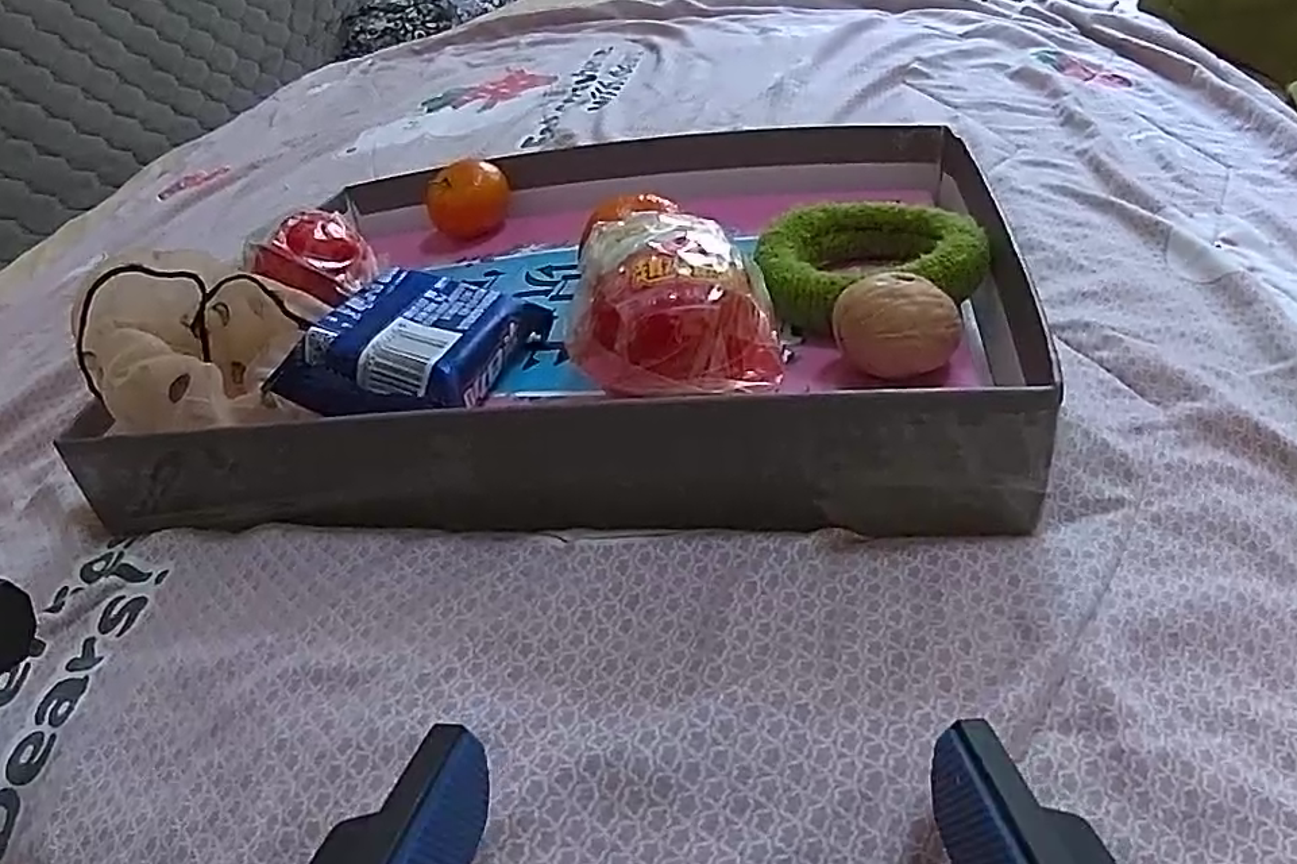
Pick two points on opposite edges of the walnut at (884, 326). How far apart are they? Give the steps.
Physical size ≈ 3.4 cm
Opposite edges: (832, 326), (962, 326)
Size in the image = 962 - 832 = 130 px
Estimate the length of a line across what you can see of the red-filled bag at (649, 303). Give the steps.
Physical size ≈ 4.9 cm
Opposite edges: (574, 303), (769, 303)
Size in the image = 769 - 574 = 195 px
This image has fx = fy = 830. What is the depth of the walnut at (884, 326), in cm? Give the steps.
Distance from the camera = focal length · physical size / size in the image = 830 · 3.4 / 130 = 21.7 cm
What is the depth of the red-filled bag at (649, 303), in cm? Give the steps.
Distance from the camera = focal length · physical size / size in the image = 830 · 4.9 / 195 = 20.9 cm
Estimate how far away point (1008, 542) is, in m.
0.176
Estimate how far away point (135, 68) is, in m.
0.727
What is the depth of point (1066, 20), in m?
0.611
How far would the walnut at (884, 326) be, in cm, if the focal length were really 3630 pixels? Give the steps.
Distance from the camera = focal length · physical size / size in the image = 3630 · 3.4 / 130 = 94.9 cm
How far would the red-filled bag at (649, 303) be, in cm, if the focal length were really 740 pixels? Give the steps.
Distance from the camera = focal length · physical size / size in the image = 740 · 4.9 / 195 = 18.6 cm
